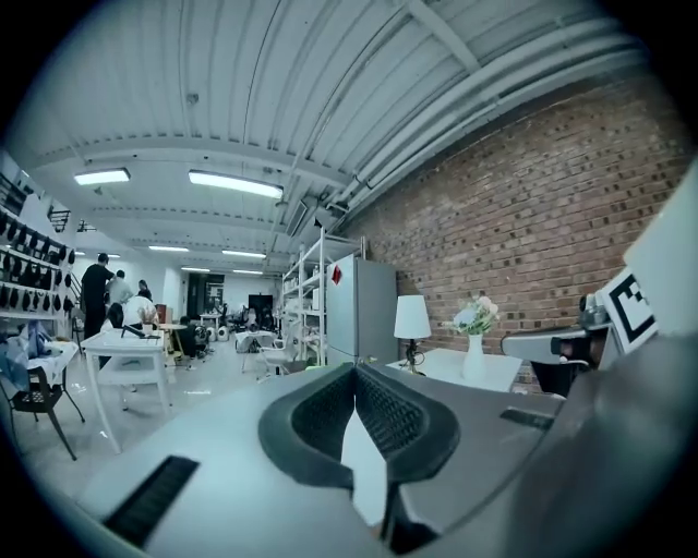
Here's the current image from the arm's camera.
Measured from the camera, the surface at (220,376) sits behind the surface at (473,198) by 3.0 feet.
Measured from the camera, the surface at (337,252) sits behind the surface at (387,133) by 2.8 feet.
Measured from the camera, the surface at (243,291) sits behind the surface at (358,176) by 9.1 feet.
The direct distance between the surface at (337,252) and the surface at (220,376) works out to 8.8 feet.
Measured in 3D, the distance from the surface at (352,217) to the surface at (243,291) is 13.2 feet.
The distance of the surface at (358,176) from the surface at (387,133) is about 2.0 feet.
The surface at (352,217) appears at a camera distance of 8.7 feet.
